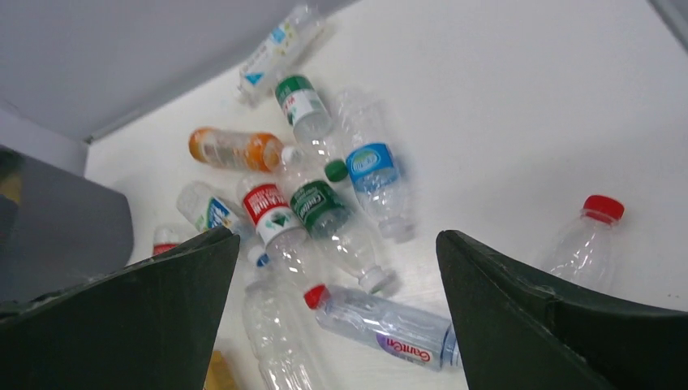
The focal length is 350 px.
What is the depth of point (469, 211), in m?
0.430
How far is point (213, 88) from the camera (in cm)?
73.4
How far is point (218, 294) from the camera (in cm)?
12.9
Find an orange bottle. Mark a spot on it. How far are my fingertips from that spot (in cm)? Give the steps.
Where the fingertips would meet: at (335, 236), depth ~ 14.9 cm
Orange bottle: at (228, 149), depth ~ 56.6 cm
Ahead = object depth - fingertip depth = 56.6 - 14.9 = 41.7 cm
Right of the fingertips ~ -18.0 cm
Down from the fingertips ~ -8.9 cm
Total distance = sqrt(ahead**2 + right**2 + down**2) = sqrt(41.7**2 + (-18.0)**2 + (-8.9)**2) = 46.3 cm
